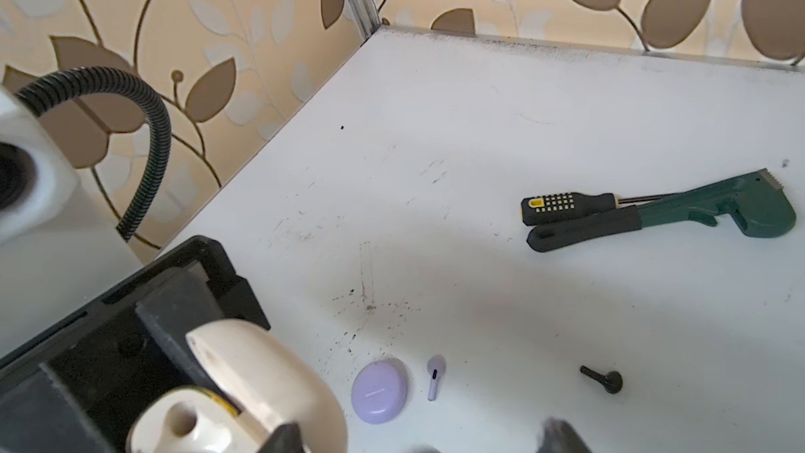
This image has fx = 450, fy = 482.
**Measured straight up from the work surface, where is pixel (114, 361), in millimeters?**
278

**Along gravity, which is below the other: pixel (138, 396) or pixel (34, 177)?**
pixel (138, 396)

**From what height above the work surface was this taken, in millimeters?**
386

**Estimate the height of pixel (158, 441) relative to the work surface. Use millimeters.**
290

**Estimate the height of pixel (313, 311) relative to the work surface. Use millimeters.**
0

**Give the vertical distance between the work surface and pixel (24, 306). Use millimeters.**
300

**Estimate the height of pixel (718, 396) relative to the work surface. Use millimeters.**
0

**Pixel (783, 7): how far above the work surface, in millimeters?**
51

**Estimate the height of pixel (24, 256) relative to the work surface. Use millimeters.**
314

